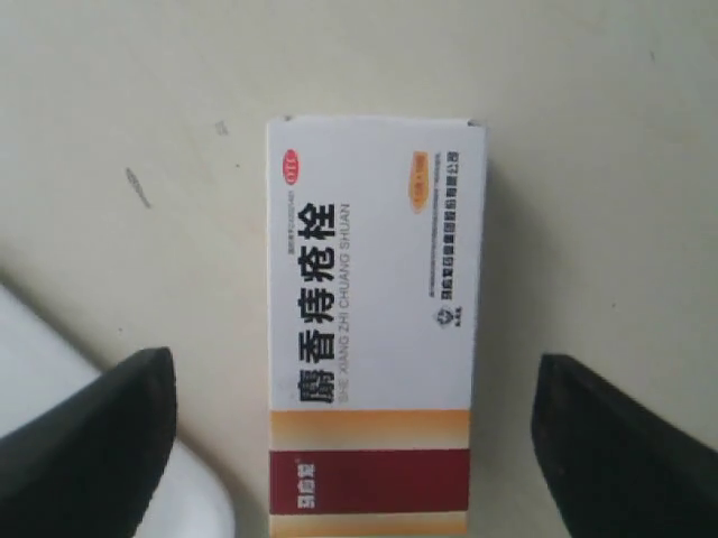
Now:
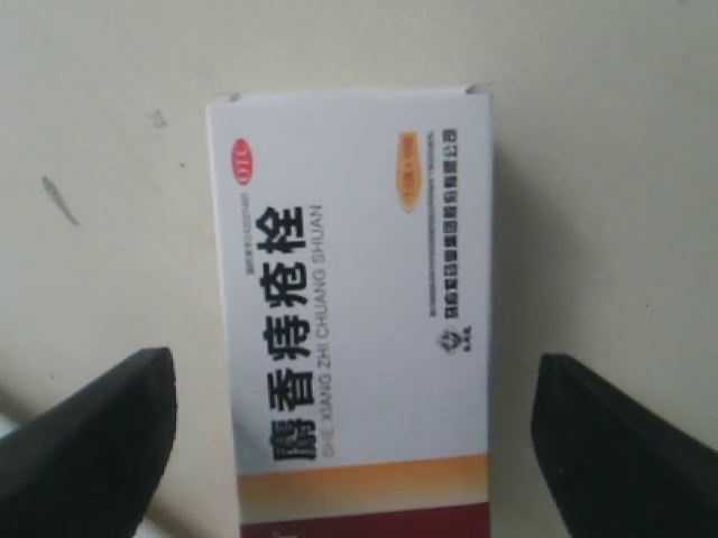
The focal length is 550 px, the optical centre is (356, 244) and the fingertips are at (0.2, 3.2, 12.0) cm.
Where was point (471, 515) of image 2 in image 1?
[455, 458]
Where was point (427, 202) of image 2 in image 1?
[433, 207]
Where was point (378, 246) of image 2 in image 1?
[392, 238]
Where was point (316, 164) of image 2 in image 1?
[348, 172]
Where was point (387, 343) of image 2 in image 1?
[394, 316]
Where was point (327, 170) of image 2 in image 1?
[355, 177]
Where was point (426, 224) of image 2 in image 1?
[431, 224]
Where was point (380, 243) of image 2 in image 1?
[394, 237]
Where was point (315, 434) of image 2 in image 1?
[334, 383]
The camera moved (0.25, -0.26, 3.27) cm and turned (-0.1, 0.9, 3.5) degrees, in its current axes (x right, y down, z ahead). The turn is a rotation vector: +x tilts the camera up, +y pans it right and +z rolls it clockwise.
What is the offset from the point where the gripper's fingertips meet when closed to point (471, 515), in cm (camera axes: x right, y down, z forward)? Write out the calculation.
In image 1: (455, 458)
Lens distortion: small
Corrected for the turn = (455, 458) rotated by (0.1, -0.9, -3.5) degrees = (459, 450)
Shift in y = 450 - 515 = -65 px
Pixels from centre = 450 - 244 = 206 px
Depth = (focal length × move down - pixels from centre × move ahead) / shift = (550 × (-0.26) - 206 × 3.27) / (-65) = (-143 - 673.62) / (-65) = -816.62 / (-65) = 12.6 cm
Right of the camera = (x - centre x) × depth / focal length = (471 - 356) × 12.6 / 550 = 2.6 cm
Down from the camera = (y - centre y) × depth / focal length = (515 - 244) × 12.6 / 550 = 6.2 cm
Offset = (right, down, depth) - fingertips = (2.6, 6.2, 12.6) - (0.2, 3.2, 12.0) = (2.4, 3.0, 0.6) cm
Would closing now pinch that exact spot? no
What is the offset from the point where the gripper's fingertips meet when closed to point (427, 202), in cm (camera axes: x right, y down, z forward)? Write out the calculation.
In image 1: (433, 207)
Lens distortion: small
Corrected for the turn = (433, 207) rotated by (0.1, -0.9, -3.5) degrees = (422, 202)
Shift in x = 422 - 427 = -5 px, too small to triangulate
Depth ≈ 11.5 cm
Right of the camera = (x - centre x) × depth / focal length = (427 - 356) × 11.5 / 550 = 1.5 cm
Down from the camera = (y - centre y) × depth / focal length = (202 - 244) × 11.5 / 550 = -0.9 cm
Offset = (right, down, depth) - fingertips = (1.5, -0.9, 11.5) - (0.2, 3.2, 12.0) = (1.3, -4.1, -0.5) cm
Would closing now pinch that exact spot? no
